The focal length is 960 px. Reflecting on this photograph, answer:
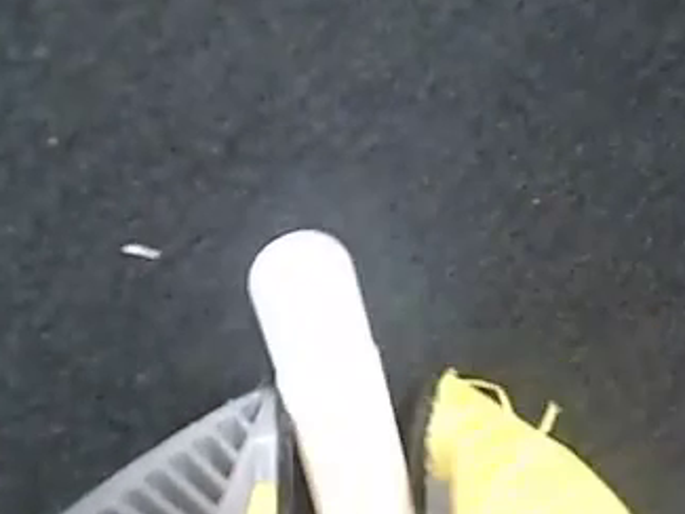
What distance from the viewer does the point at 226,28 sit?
0.454ft

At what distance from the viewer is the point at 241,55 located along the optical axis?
0.14 metres

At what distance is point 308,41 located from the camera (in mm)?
141

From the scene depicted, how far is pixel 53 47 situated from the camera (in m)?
0.13

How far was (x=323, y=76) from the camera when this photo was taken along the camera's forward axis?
0.470 feet

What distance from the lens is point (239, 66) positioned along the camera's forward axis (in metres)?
0.14

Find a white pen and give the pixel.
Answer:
(342, 449)

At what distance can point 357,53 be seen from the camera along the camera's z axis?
14.3cm
